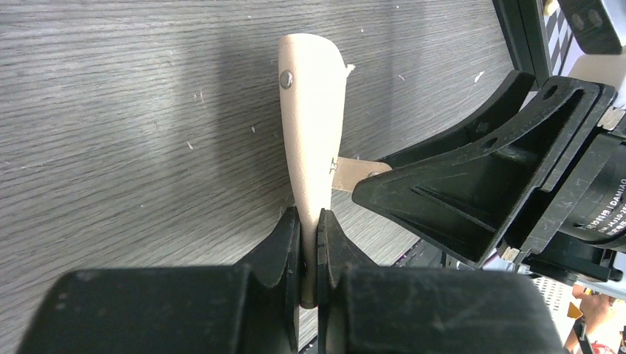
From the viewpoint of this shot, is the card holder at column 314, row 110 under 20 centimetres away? Yes
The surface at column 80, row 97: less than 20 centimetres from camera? Yes
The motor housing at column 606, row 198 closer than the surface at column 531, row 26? Yes
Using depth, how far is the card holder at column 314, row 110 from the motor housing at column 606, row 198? 15.2 centimetres
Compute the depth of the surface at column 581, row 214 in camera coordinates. 16.1 centimetres
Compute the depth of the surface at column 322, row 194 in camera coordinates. 12.3 centimetres
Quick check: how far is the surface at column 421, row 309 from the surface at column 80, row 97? 13.1 centimetres
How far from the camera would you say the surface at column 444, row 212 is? 18.0 centimetres
